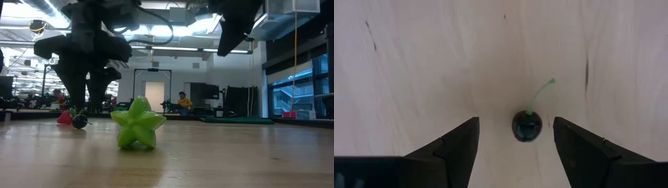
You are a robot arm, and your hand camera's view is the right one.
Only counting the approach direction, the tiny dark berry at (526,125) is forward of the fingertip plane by 0.015 meters.
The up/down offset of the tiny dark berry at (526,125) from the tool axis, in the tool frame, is 0.009 meters down.
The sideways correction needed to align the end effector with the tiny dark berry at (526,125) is 0.008 meters right.
